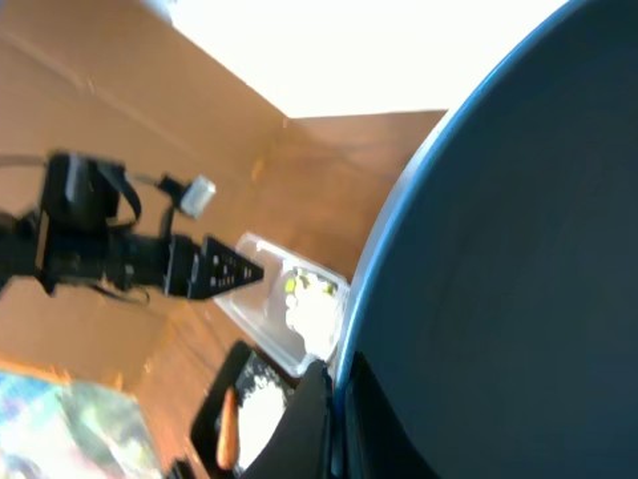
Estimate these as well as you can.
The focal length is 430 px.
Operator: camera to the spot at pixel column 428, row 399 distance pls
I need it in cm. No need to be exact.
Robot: The depth is 12 centimeters.
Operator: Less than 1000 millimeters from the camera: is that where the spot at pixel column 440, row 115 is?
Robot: Yes.
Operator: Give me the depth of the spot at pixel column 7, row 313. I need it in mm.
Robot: Around 900 millimeters.
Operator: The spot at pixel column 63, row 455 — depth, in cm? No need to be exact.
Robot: 103 centimeters from the camera.
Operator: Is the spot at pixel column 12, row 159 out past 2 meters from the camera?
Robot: No.
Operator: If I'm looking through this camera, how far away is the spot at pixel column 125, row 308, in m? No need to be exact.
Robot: That's 1.03 meters.
